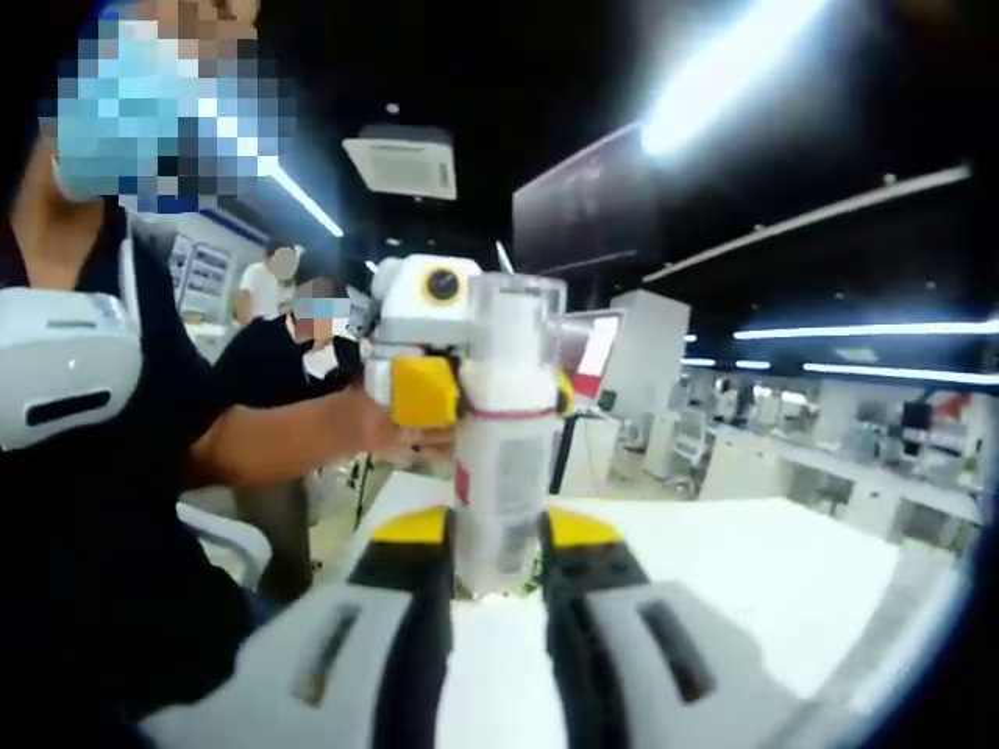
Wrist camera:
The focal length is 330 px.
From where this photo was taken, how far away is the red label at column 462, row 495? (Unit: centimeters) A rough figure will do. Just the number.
11

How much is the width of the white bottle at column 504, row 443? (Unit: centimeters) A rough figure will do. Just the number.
3

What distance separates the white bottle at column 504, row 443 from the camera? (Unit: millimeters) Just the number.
102

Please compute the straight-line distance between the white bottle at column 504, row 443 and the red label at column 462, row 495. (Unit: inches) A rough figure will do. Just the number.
1

